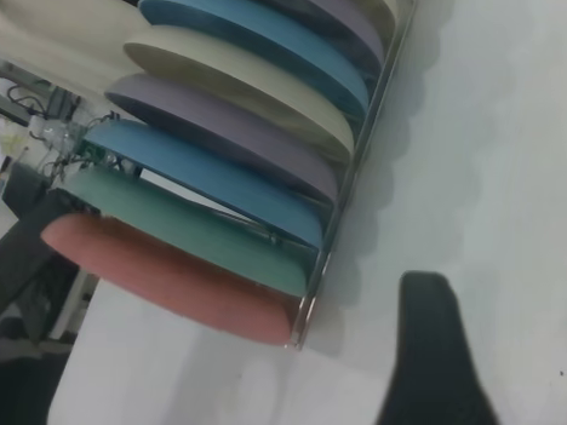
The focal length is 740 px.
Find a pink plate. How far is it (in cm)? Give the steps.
Position in the image: (172, 277)
Endpoints: (49, 224), (290, 330)
Apparent size = √((290 − 49)² + (330 − 224)²) = 263 px
True size ≈ 18.9 cm
Distance from the camera = focal length × true size ÷ apparent size = 740 × 18.9 ÷ 263 = 53.2 cm
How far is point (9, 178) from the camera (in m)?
2.070
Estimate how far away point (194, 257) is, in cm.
51.3
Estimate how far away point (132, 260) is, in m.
0.495
